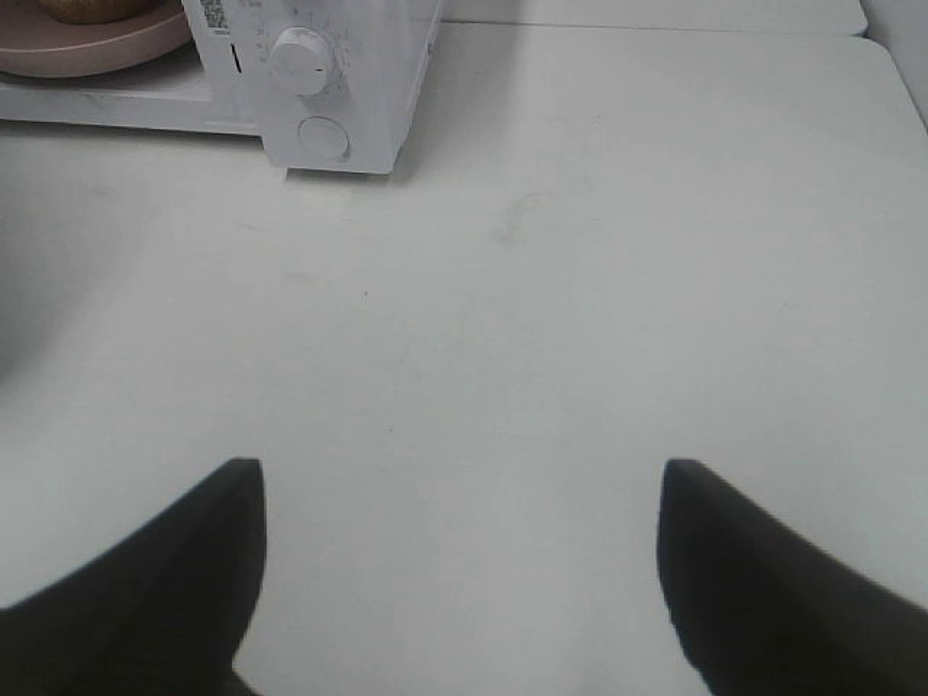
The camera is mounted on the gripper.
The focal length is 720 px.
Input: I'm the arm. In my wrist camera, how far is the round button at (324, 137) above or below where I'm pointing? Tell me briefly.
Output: A correction of 1.1 cm up.
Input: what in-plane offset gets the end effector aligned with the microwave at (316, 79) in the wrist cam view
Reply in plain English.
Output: 8.3 cm to the left and 5.1 cm up, then it's aligned.
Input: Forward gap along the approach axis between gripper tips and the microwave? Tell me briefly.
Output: About 37.2 cm along the axis.
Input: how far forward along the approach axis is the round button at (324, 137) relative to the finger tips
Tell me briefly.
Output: About 41.3 cm along the axis.
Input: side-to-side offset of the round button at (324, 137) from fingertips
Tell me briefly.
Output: Looks like 8.8 cm to the left.
